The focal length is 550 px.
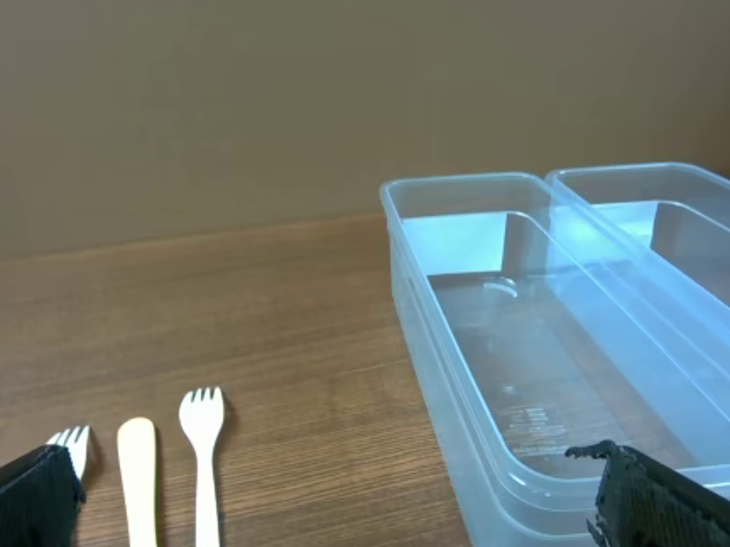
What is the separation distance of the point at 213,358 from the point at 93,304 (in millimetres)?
150

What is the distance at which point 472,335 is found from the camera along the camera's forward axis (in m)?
0.428

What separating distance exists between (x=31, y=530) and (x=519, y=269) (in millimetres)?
453

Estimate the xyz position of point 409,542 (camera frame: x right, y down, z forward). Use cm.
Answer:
(2.2, 13.6, 27.5)

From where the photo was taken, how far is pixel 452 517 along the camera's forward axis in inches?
11.33

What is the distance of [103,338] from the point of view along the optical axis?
434 mm

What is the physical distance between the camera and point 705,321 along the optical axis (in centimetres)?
29.1

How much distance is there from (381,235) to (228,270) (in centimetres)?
16.6

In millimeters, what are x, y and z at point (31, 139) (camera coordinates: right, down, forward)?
(-324, -130, 516)

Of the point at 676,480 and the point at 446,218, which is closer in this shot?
the point at 676,480

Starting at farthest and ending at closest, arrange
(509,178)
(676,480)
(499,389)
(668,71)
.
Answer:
(668,71) > (509,178) > (499,389) > (676,480)

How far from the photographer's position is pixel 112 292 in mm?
496

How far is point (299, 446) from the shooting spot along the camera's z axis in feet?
1.090

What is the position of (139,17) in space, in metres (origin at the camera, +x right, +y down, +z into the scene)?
(-0.206, -0.234, 0.490)

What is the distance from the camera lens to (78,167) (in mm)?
540

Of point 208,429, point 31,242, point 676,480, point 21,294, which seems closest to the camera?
point 676,480

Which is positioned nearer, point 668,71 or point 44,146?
point 44,146

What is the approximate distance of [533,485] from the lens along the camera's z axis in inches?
7.51

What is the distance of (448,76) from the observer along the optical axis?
1.958 ft

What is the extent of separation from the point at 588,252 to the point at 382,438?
0.198 metres

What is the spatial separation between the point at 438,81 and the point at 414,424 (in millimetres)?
395

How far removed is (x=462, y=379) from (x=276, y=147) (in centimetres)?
41.9
